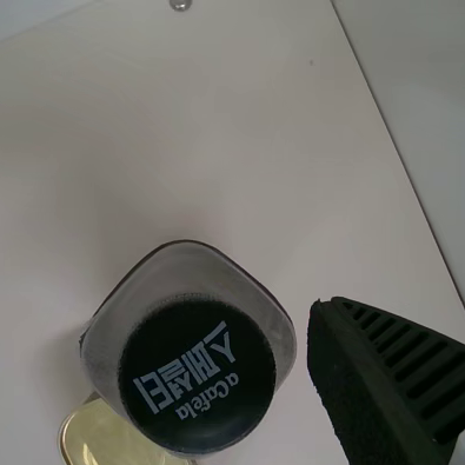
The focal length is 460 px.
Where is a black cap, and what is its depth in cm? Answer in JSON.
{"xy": [198, 364], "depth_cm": 11.2}
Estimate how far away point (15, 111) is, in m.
0.274
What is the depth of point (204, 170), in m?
0.277
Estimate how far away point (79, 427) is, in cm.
22.7
